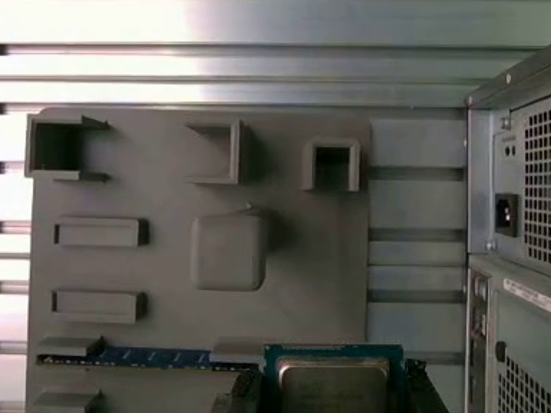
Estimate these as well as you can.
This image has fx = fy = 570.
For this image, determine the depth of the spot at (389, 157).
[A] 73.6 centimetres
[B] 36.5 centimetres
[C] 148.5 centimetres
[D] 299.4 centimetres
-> B
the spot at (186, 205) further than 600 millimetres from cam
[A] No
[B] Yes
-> A
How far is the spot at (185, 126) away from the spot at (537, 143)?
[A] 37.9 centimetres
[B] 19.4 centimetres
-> B
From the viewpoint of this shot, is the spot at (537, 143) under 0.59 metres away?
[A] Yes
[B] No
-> A
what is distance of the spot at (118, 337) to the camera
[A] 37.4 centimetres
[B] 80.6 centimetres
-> A
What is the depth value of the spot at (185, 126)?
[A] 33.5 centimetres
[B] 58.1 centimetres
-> A
